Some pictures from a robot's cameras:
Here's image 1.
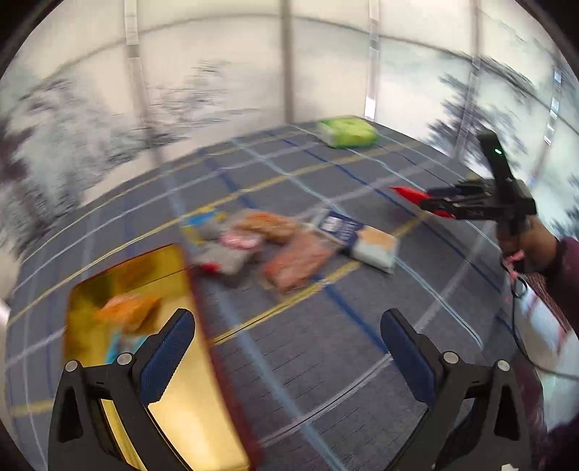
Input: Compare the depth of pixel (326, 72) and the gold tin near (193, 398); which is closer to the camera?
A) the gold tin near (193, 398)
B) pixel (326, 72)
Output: A)
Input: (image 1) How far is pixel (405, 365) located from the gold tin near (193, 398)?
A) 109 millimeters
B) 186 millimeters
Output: B)
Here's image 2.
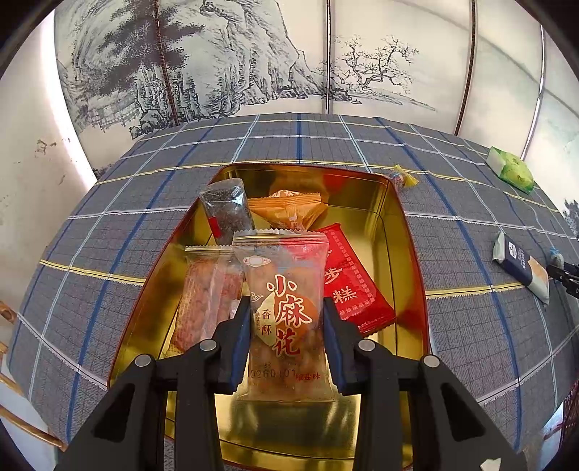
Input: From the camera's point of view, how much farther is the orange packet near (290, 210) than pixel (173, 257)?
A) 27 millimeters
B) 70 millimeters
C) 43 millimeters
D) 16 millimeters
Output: C)
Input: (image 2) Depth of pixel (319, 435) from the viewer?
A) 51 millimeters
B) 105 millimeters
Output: B)
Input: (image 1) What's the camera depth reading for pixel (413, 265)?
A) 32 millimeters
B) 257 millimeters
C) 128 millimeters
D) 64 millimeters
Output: B)
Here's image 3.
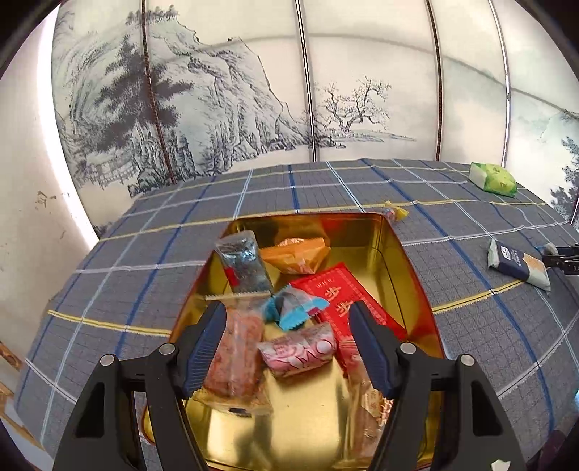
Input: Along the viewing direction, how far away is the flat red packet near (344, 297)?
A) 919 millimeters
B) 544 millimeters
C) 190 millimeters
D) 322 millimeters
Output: C)
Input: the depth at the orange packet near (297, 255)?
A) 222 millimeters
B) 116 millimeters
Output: A)
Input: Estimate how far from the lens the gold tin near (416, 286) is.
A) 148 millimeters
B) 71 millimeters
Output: A)
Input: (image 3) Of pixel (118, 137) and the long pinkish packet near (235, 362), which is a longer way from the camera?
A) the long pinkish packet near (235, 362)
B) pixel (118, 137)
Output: B)
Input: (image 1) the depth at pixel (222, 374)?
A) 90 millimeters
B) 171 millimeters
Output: B)
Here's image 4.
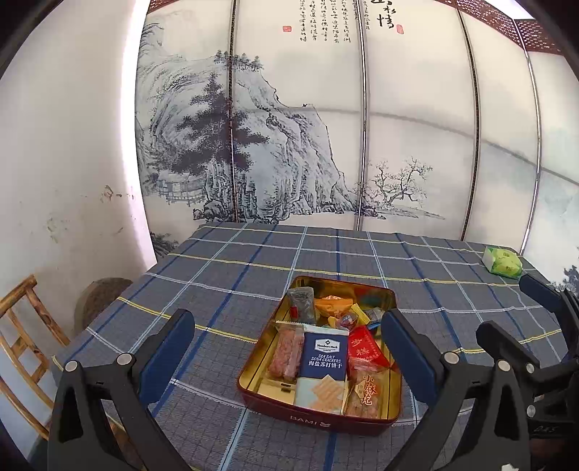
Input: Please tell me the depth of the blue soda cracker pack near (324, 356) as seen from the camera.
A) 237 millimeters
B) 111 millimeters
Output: A)
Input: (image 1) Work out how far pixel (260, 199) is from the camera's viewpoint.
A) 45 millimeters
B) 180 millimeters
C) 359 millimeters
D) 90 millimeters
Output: C)
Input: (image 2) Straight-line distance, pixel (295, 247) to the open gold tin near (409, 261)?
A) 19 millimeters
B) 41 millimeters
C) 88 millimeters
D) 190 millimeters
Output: C)
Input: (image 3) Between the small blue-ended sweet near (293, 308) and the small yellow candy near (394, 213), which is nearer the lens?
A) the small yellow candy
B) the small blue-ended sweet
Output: B)
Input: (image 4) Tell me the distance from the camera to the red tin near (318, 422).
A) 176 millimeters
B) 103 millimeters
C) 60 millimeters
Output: A)
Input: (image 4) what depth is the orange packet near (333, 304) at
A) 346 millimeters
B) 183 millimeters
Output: A)
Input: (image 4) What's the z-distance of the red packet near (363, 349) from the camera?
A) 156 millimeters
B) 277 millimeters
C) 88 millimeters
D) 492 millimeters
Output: B)
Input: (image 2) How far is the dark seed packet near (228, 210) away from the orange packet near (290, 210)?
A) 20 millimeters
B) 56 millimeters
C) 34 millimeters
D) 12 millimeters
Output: B)
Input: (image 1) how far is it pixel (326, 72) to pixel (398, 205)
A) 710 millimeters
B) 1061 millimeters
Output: A)
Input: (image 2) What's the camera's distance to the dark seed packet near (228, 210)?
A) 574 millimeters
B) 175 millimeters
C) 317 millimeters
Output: B)
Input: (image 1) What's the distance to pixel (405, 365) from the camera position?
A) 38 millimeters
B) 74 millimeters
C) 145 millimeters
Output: B)
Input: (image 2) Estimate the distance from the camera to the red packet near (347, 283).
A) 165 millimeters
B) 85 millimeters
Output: A)
